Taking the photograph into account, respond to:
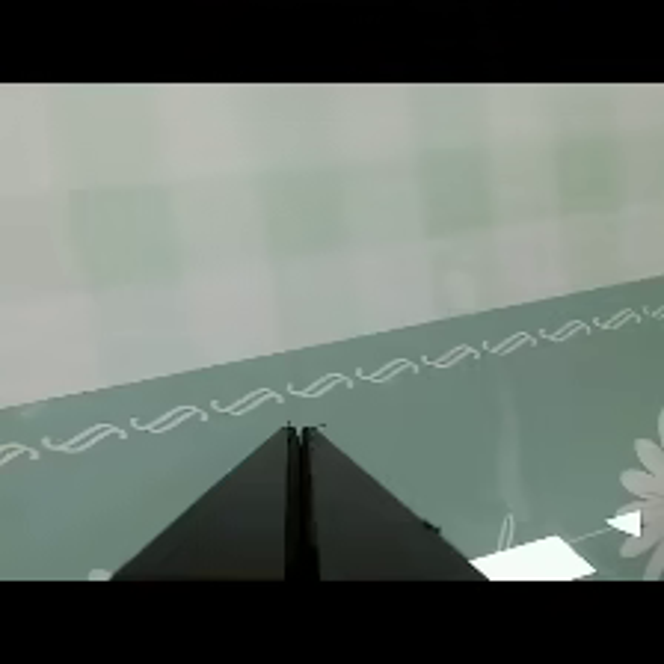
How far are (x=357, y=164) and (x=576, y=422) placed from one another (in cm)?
18.4

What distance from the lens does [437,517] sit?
1.164 feet

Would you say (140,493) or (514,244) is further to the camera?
(514,244)

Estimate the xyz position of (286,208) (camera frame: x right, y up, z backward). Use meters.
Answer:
(-0.010, 0.058, -0.309)

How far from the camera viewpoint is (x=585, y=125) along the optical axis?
0.364 metres

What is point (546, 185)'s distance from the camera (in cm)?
35.9

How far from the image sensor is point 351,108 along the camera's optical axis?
1.033 ft

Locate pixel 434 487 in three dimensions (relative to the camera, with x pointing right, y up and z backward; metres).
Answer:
(0.062, -0.071, -0.352)

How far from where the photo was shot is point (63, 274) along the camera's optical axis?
0.912 feet

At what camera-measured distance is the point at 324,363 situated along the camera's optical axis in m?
0.325

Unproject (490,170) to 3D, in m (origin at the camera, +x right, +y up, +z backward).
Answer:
(0.088, 0.084, -0.346)

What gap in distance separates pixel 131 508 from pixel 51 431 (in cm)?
4.7

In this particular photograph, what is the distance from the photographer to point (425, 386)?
0.345 meters

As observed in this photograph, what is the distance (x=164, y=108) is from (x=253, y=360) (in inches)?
4.35

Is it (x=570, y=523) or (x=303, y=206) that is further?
(x=570, y=523)

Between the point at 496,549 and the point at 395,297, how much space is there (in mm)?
145

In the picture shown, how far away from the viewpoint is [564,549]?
387 millimetres

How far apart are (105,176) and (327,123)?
0.099m

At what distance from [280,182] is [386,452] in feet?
0.444

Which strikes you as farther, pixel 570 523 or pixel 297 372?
pixel 570 523

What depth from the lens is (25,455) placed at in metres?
0.279
